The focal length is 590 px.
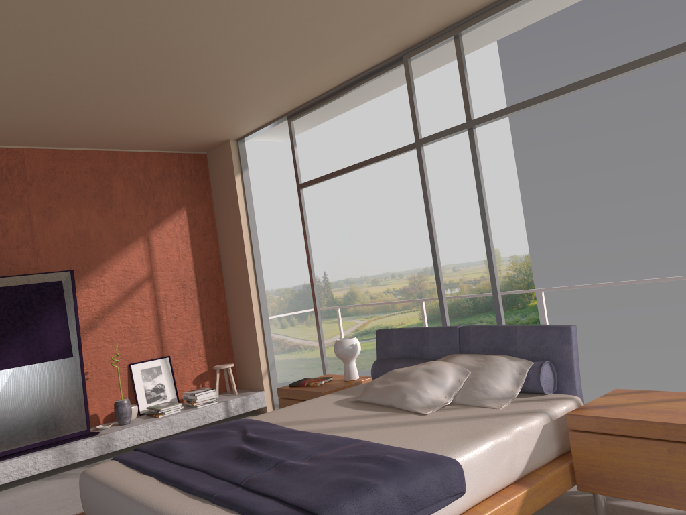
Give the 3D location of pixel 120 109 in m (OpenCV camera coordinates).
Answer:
(-1.97, -1.31, 5.26)

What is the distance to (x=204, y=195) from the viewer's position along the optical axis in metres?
7.17

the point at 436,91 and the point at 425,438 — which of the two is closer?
the point at 425,438

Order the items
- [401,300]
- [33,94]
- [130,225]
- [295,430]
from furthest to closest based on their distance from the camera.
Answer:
[401,300], [130,225], [33,94], [295,430]

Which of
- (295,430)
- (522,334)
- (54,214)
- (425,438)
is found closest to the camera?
(425,438)

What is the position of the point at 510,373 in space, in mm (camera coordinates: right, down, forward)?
(987, 684, 3494)

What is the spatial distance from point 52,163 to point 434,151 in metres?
19.3

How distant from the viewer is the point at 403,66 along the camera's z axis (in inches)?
205

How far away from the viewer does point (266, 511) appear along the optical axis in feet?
7.20

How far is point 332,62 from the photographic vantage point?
4.86 meters

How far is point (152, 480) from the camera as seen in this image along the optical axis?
2869 mm

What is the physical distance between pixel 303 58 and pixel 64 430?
3.93 m

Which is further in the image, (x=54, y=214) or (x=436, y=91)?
(x=436, y=91)

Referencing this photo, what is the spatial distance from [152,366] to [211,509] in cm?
441

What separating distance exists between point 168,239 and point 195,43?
10.3ft

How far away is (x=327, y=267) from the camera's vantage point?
23.7 metres

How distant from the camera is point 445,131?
4.58 meters

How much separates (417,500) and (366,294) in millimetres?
21343

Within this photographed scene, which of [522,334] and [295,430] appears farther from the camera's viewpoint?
[522,334]

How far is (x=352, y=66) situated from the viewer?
5.02 meters

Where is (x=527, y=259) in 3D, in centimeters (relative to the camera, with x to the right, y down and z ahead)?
(739, 7, 2380)

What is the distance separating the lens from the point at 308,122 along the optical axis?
6564mm

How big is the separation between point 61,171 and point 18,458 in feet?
9.24
